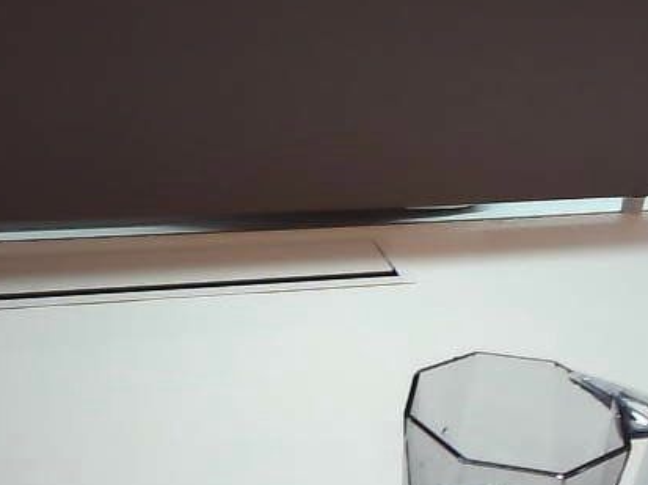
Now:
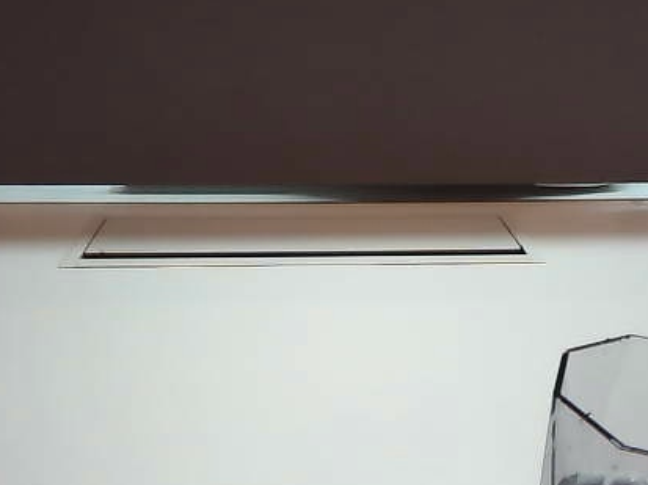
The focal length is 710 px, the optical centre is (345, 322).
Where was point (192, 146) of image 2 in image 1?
[55, 181]
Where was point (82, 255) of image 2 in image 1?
out of view
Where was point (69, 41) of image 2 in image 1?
out of view
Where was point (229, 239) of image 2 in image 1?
[100, 275]
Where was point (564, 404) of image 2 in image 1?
[413, 423]
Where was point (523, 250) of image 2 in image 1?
[395, 272]
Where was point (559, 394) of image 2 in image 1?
[409, 414]
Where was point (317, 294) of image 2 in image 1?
[193, 326]
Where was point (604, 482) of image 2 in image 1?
out of view
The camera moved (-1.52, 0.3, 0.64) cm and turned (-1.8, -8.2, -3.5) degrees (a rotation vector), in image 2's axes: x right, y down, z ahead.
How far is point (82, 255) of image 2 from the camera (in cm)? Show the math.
Match in image 1: out of view, so can't triangulate
Depth ~ 59.3 cm
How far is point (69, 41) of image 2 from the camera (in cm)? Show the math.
Match in image 1: out of view, so can't triangulate
Depth ~ 61.7 cm
